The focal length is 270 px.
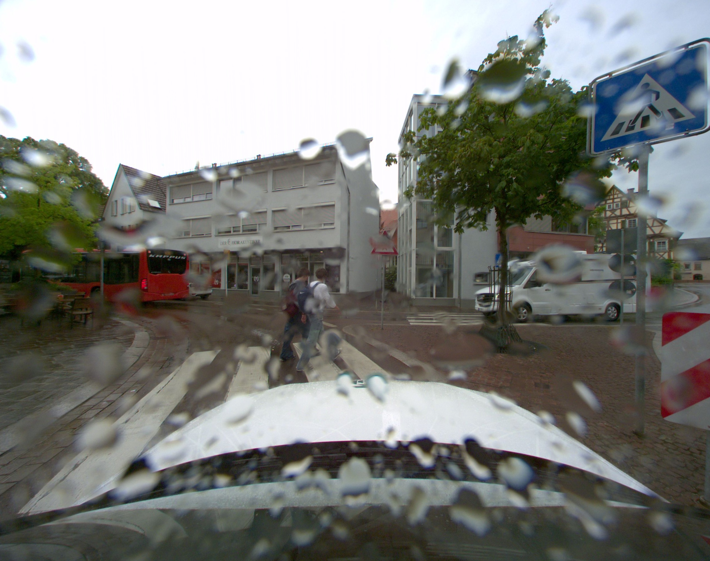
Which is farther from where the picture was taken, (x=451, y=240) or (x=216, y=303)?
(x=451, y=240)

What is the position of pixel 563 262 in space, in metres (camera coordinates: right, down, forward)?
(7.75, -0.62, 10.11)

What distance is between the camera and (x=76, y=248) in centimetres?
1099

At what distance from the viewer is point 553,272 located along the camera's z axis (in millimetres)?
10306

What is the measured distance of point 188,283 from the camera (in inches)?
587

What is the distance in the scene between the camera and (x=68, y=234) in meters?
10.4

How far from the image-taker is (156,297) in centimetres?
1327

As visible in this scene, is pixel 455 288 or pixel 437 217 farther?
pixel 455 288

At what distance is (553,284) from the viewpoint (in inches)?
403

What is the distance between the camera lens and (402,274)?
65.6 ft

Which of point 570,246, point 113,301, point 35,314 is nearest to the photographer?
point 35,314

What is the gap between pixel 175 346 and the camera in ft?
20.6

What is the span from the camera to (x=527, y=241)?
15970 millimetres

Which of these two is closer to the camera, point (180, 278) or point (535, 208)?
point (535, 208)

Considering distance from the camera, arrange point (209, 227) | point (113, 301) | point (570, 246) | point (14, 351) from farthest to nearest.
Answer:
point (209, 227) > point (570, 246) > point (113, 301) > point (14, 351)

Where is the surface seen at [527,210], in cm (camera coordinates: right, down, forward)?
(377, -153, 598)

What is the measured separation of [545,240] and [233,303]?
19.3 metres

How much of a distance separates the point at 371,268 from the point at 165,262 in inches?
534

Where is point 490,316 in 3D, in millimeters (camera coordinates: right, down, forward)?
(3145, 903, 6424)

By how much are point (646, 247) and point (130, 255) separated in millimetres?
48930

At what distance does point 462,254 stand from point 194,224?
63.6 feet

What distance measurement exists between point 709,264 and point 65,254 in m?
121

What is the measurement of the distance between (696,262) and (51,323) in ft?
394
